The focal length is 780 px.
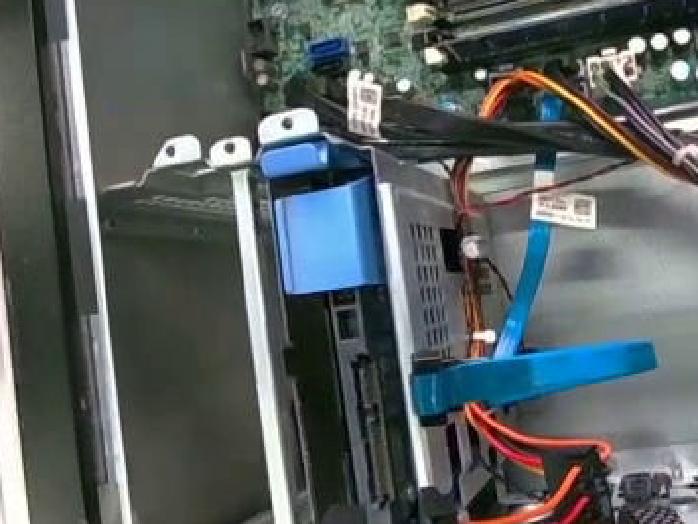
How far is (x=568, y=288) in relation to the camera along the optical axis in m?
0.336

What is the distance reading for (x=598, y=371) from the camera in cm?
21.5

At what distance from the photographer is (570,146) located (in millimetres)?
271

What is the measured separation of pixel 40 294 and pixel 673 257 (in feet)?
0.791

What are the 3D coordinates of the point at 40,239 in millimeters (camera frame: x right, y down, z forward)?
(-81, -6, 219)

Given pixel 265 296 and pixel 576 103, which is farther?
pixel 576 103

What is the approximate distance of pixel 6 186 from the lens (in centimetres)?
22.3

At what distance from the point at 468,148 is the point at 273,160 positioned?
9.6cm

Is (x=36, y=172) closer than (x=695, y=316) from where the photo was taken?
Yes

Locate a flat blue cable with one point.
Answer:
[541,375]

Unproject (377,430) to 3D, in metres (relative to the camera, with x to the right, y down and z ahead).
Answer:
(0.008, 0.044, 0.209)

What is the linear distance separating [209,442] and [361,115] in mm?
128

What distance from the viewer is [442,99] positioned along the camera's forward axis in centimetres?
33.9

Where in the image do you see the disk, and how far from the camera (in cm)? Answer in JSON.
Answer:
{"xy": [330, 247], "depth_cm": 20.7}

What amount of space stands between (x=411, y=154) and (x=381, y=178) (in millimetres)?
70

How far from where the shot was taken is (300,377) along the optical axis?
0.704ft

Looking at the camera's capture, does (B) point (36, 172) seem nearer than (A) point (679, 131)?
Yes

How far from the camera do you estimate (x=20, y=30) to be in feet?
0.729

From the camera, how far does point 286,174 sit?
0.692 ft
